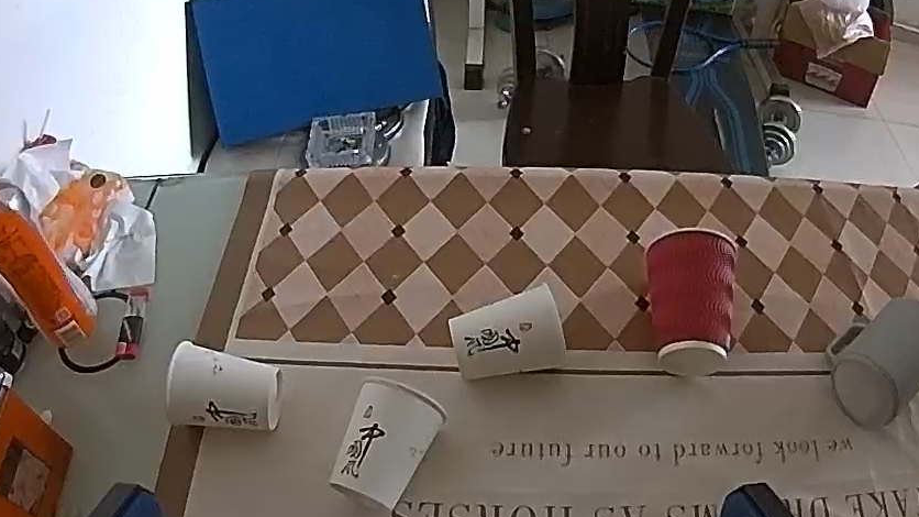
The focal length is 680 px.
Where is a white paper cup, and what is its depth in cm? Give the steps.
Location: (391, 426)
Edges: (364, 496), (409, 388)
Size in pixels = sqrt((409 - 364)^2 + (496 - 388)^2) = 117 px
Actual size: about 8.9 cm
Distance from the camera = focal length * actual size / size in pixels = 680 * 8.9 / 117 = 51.7 cm
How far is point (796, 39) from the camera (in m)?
1.91
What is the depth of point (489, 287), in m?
0.65
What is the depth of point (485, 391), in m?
0.58
